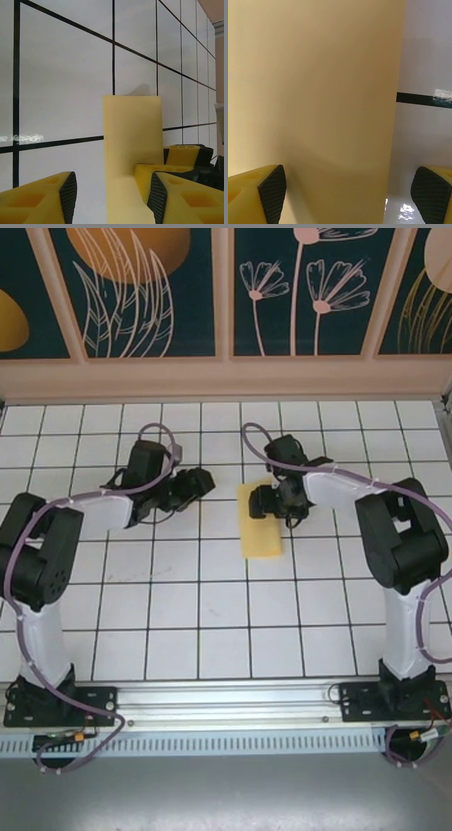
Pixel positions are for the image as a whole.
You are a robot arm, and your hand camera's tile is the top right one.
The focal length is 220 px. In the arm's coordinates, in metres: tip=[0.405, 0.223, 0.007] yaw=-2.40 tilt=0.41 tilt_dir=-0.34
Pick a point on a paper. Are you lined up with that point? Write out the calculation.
Paper: at (304, 71)
Spot straight below the gripper: (353, 175)
Gap right in the image ≈ -0.018 m
Gap up in the image ≈ 0.045 m
Image right, in the arm's axes = (cos(yaw), sin(yaw)) = (cos(-2.40), sin(-2.40)) = (-0.737, -0.675)
Image up, in the arm's axes = (-sin(yaw), cos(yaw)) = (0.675, -0.737)
Move = gap right × image right + gap up × image up = -0.018 × (-0.737, -0.675) + 0.045 × (0.675, -0.737) = (0.044, -0.021) m
Target = tip + move = (0.405, 0.223) + (0.044, -0.021) = (0.449, 0.202) m
Distance to move = √(0.044² + (-0.021)²) = 0.049 m
Lined up (within 0.02 m)? 0.049 ≥ 0.02, so no
